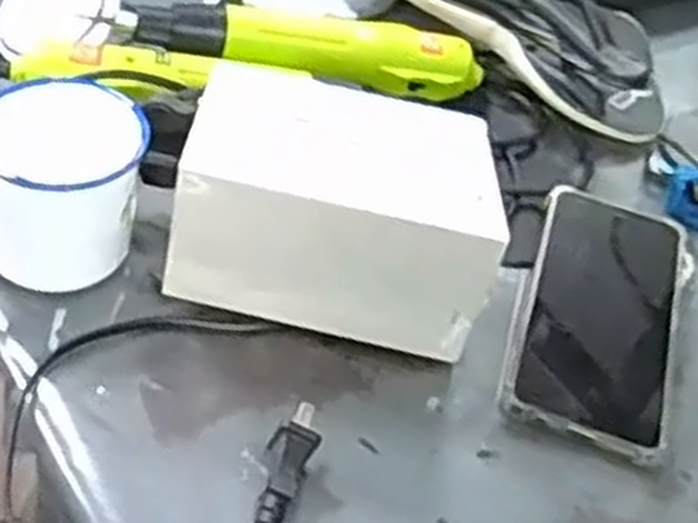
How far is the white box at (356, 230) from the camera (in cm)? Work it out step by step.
Edge pixels: (177, 163), (509, 243)
True size parallel to the image plane ≈ 17.9 cm
Size in pixels = √((509 - 177)² + (243 - 163)²) = 342 px
Focal length ≈ 1070 px
Distance from the camera = focal length · true size / size in pixels = 1070 · 17.9 / 342 = 56.0 cm
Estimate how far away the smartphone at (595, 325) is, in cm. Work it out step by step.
Edge pixels: (641, 212), (571, 436)
True size parallel to the image plane ≈ 12.6 cm
Size in pixels = √((641 - 571)² + (436 - 212)²) = 235 px
Distance from the camera = focal length · true size / size in pixels = 1070 · 12.6 / 235 = 57.4 cm
